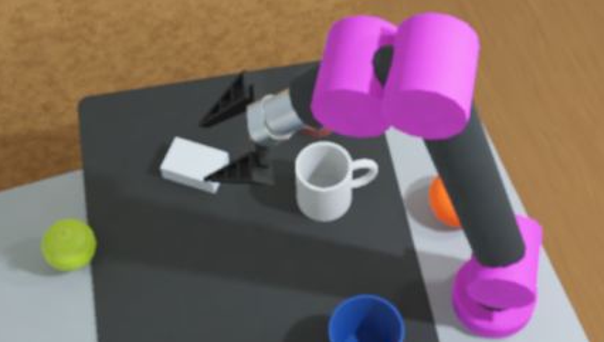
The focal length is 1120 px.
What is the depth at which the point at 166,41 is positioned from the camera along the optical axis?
76.16 inches

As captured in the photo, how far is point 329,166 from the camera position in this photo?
1.506 meters

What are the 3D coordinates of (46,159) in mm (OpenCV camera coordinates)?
(-481, -22, 2117)

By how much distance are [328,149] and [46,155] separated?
817 mm

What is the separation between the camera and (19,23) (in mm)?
1781

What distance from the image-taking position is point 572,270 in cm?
232.3

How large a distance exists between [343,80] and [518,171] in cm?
147.5

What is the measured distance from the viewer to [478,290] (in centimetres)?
131.6

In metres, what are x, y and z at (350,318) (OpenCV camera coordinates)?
(0.060, 0.181, 1.380)

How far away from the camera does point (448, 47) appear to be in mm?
1019

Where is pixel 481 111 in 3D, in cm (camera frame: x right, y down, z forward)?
(40.6, -13.5, 252.8)

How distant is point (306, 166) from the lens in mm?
1491

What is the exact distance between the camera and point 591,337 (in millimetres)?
2248

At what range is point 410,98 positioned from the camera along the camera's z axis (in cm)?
100.9
